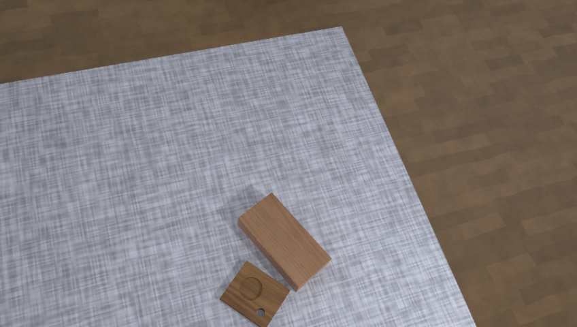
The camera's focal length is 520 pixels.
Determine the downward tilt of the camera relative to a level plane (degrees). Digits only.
63
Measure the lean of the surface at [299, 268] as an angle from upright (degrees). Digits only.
90
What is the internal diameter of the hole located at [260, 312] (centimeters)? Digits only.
1.1
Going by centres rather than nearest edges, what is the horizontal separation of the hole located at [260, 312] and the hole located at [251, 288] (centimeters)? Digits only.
3.3
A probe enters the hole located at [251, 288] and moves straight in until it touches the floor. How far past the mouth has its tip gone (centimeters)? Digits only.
0.4
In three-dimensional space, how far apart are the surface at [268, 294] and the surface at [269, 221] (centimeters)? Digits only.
9.7
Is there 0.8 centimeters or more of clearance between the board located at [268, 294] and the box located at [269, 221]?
No
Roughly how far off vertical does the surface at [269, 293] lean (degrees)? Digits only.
90
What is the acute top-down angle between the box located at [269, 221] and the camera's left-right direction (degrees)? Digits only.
48
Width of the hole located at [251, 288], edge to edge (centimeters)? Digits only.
3.0
